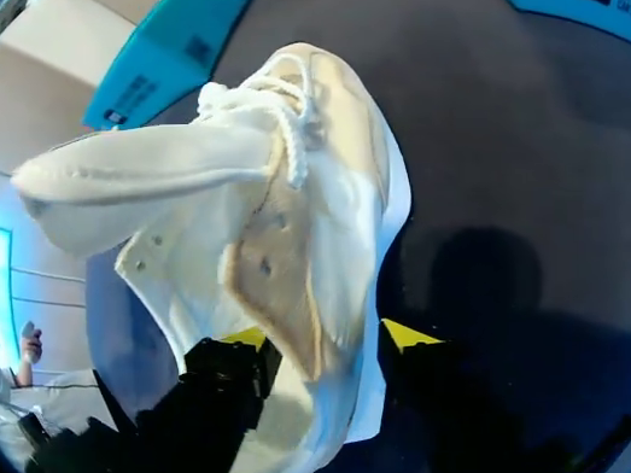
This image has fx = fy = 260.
How far does the camera sit from the surface at column 358, row 22? Say it as you would aloud.
Answer: nineteen centimetres
Is it the case that the surface at column 421, row 330 lies farther from the camera than the surface at column 133, row 107? (Y/N)
Answer: N
Depth of the surface at column 501, row 135 from the viewer? Say it as you would aloud.
Answer: thirteen centimetres
what is distance of the surface at column 523, row 120 to the camera
Say it as you would aloud.
Answer: twelve centimetres
What's the as-the-crow-flies distance from the surface at column 523, row 120 to the surface at column 133, row 107? Say it as you would aloud.
Answer: fifty-six centimetres
Tell me the distance from the viewpoint to the surface at column 448, row 116. Say it as you would aloud.
Answer: fourteen centimetres
Looking at this photo, what's the depth of the surface at column 533, row 346? Say it as you would aloud.
Answer: ten centimetres
